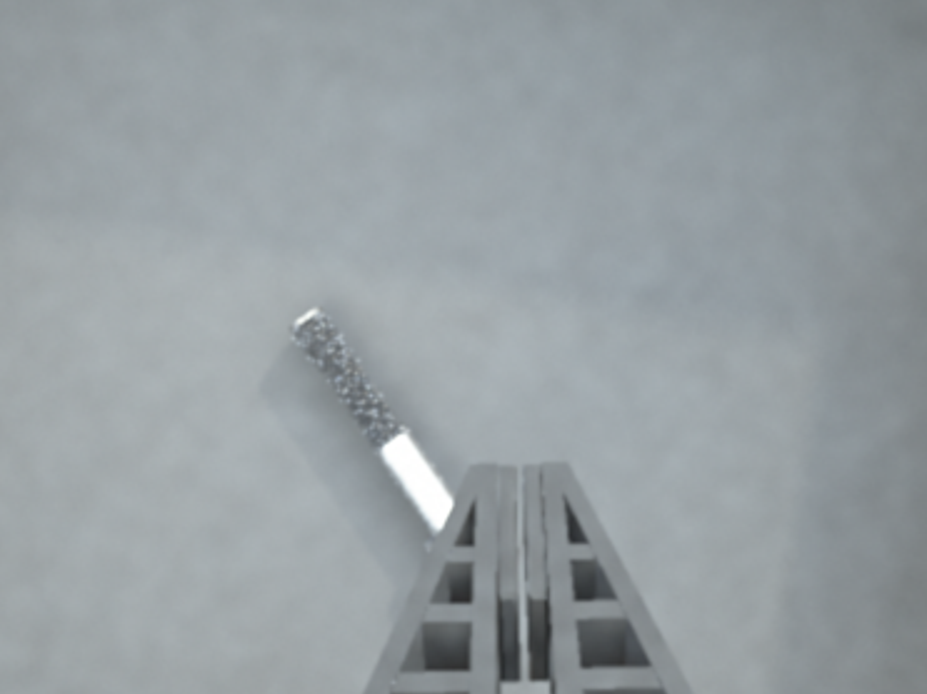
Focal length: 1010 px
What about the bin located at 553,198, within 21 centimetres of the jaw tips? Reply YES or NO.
YES
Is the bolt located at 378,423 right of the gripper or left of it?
left
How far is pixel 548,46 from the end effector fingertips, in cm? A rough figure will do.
12 centimetres
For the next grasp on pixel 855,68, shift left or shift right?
right
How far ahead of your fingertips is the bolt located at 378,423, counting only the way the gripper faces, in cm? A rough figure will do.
6 centimetres
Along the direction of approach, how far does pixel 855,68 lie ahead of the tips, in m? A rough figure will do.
0.12 metres
